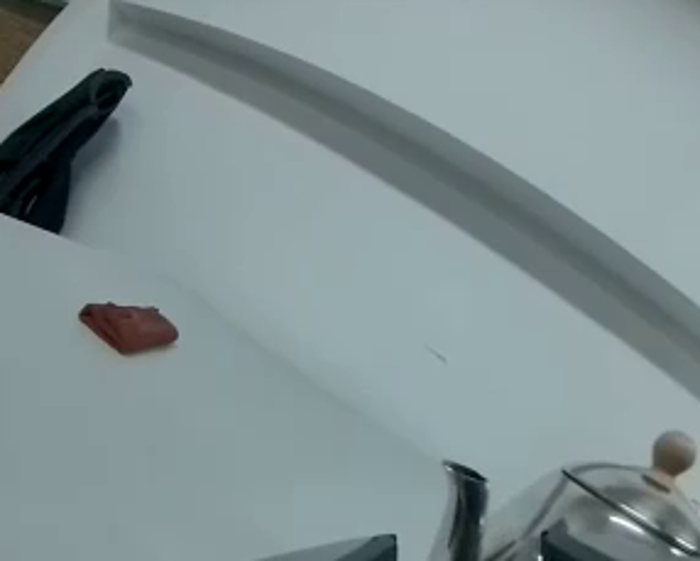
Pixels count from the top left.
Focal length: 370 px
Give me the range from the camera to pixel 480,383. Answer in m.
Roughly 0.913 m.
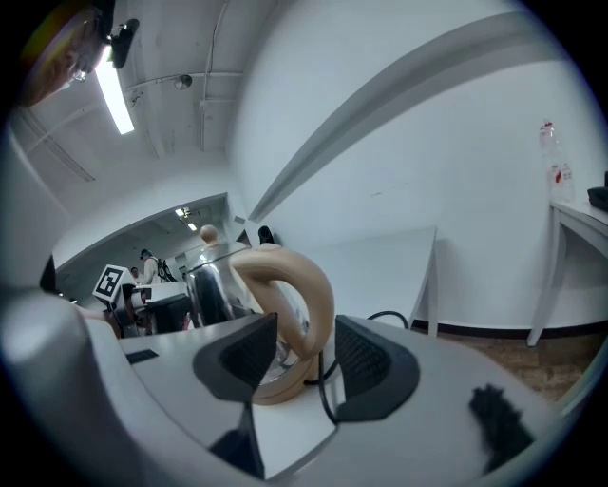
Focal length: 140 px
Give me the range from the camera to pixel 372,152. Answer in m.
Roughly 0.679 m.
